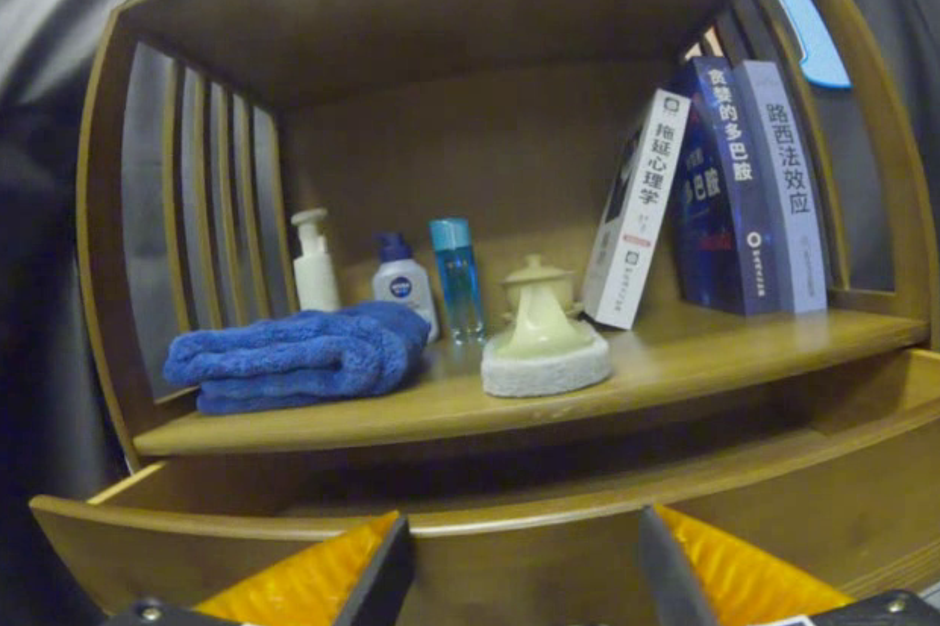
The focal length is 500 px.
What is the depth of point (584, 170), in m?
0.578
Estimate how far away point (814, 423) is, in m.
0.384
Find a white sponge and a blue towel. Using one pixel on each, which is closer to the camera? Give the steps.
White sponge: pixel (554, 375), depth ~ 26.2 cm
Blue towel: pixel (305, 359), depth ~ 28.9 cm
Compare the depths: 26.2 < 28.9
Closer: white sponge
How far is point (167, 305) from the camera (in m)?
0.615
